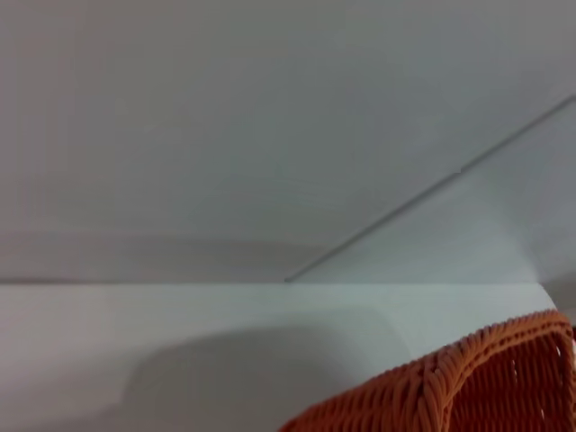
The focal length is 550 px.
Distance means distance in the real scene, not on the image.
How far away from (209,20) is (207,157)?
0.075 meters

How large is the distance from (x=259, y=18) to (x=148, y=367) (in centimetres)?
21.0

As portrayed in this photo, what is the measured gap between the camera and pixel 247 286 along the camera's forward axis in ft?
1.310

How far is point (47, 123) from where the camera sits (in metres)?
0.190

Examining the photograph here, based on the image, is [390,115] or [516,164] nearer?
[390,115]

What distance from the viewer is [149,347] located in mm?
317

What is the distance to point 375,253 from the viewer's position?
0.433 meters

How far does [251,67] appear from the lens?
0.196m

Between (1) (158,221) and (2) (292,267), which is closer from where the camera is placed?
(1) (158,221)

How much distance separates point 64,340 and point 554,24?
27.4 cm

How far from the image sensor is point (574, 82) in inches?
11.06

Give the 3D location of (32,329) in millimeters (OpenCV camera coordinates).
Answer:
(-125, 56, 279)

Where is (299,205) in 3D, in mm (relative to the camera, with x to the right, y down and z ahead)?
(10, -7, 309)

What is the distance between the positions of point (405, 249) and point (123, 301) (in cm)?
23.3

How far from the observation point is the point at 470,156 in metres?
0.322

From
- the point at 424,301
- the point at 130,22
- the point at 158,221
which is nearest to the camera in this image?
the point at 130,22

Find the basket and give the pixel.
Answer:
[468, 387]

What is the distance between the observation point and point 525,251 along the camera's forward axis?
1.920 ft
